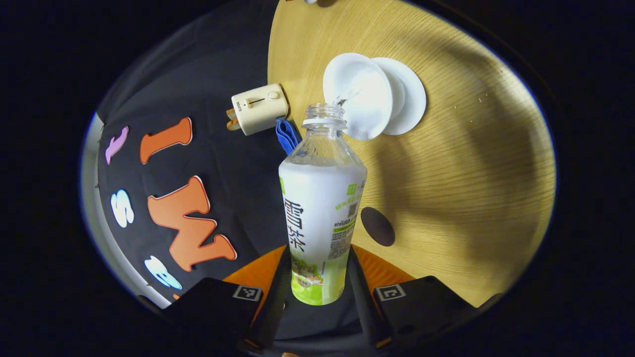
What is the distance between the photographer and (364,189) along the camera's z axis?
0.30 meters

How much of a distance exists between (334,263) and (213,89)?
98.3 cm

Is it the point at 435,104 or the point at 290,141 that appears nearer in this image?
the point at 435,104

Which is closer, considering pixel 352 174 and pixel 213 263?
pixel 352 174

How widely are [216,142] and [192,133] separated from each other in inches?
5.99

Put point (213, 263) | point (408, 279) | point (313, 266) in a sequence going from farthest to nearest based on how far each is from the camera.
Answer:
1. point (213, 263)
2. point (313, 266)
3. point (408, 279)

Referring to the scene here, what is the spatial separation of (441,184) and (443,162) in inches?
1.19

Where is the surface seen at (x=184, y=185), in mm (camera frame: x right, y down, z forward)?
(-550, 16, 478)

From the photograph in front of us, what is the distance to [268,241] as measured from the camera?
548mm

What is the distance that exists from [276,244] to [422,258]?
0.51 m

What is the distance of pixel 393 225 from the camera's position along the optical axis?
25.9 centimetres

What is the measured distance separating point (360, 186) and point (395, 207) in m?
0.19

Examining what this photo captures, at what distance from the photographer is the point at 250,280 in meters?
0.08

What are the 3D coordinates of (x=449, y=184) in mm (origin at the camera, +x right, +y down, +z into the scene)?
(144, 3, 130)

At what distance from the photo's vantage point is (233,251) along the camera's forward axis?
19.50 inches

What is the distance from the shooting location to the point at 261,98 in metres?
0.39

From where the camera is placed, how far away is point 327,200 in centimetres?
8.1

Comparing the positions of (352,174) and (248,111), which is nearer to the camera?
(352,174)

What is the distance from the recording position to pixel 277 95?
399 millimetres

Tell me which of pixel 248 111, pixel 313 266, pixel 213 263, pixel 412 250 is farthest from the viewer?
pixel 213 263

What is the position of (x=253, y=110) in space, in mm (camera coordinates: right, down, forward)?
(-194, -243, 399)

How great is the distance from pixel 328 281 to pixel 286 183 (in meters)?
0.10

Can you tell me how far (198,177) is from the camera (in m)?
0.51
